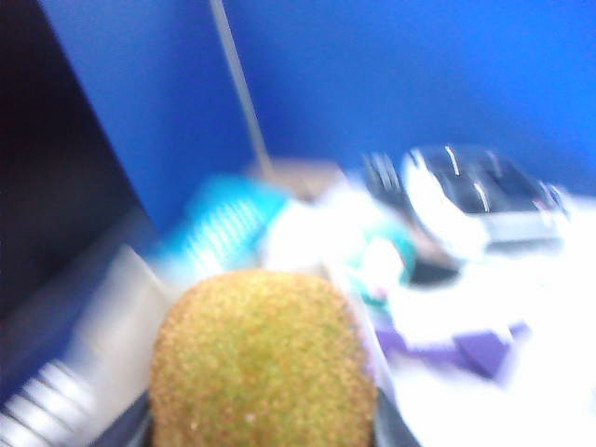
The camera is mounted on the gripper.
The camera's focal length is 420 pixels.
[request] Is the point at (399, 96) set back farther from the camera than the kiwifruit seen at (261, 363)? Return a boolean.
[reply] True
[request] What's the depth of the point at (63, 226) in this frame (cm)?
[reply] 35.1 centimetres
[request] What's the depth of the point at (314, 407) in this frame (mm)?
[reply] 77 millimetres
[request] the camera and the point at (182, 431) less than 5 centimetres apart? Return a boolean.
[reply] False
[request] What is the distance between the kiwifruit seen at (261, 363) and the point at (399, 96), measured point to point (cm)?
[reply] 60.2 centimetres
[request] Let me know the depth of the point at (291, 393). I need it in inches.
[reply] 3.0 inches
